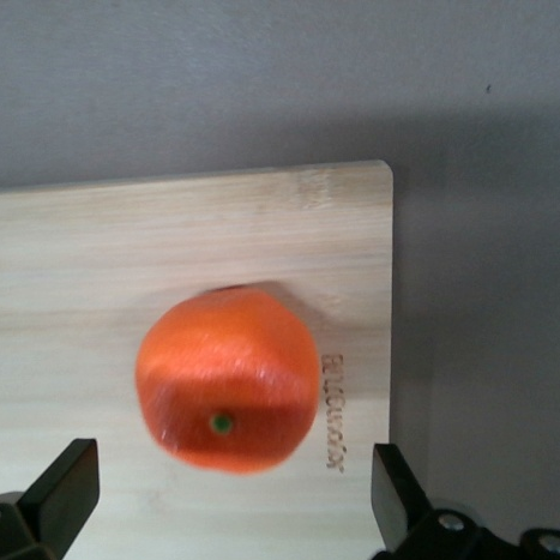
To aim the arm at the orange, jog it 0 centimeters to the left and 4 centimeters up.
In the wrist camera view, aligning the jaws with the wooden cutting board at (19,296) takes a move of 11 centimeters to the left and 6 centimeters up.
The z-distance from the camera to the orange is 16 centimeters.
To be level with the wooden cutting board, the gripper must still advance 6 centimeters.
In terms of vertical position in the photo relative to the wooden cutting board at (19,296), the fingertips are further down.
